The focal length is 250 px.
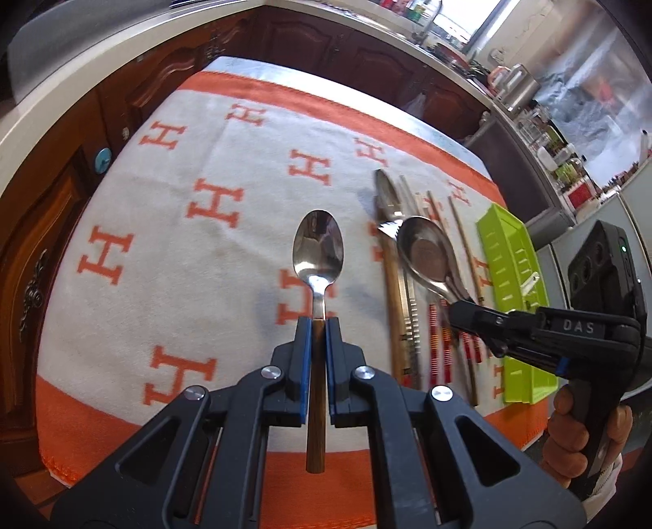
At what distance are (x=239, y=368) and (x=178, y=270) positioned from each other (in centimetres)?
8.4

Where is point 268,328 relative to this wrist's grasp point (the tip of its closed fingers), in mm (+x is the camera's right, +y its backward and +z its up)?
(-37, -42, -18)

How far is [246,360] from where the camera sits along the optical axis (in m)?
0.16

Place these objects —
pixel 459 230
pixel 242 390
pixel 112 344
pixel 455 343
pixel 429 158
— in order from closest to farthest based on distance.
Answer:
1. pixel 242 390
2. pixel 112 344
3. pixel 455 343
4. pixel 459 230
5. pixel 429 158

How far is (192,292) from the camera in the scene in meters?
0.16

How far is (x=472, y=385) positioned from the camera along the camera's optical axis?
20.5 centimetres

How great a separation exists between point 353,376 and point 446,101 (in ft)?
4.00

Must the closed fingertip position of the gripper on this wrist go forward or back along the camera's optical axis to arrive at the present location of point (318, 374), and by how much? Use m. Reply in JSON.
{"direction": "back", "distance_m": 0.027}

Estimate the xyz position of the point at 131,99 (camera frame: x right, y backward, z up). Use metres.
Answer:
(-0.291, -0.247, 0.243)

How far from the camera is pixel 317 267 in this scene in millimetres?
137

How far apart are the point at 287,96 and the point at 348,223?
236 mm

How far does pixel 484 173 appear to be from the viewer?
494 mm

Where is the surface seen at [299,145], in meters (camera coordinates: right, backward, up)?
(-0.024, -0.273, 0.129)

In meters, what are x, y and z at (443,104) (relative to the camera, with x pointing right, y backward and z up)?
(0.560, -0.884, 0.685)

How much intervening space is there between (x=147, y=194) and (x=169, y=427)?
0.653 ft

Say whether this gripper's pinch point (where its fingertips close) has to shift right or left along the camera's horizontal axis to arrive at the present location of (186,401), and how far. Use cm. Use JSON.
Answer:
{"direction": "left", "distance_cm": 4.1}

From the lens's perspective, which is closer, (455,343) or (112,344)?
(112,344)

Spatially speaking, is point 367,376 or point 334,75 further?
point 334,75

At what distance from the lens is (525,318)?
11.1cm

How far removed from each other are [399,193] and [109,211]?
318 millimetres

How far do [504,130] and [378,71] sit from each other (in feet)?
1.96

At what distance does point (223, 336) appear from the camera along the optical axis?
0.518 feet

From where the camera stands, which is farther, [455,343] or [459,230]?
[459,230]

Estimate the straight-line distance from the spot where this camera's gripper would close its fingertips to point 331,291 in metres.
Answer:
0.07

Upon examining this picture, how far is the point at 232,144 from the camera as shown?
0.24 metres

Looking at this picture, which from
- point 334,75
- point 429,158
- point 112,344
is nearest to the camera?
point 112,344

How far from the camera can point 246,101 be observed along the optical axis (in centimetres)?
28.4
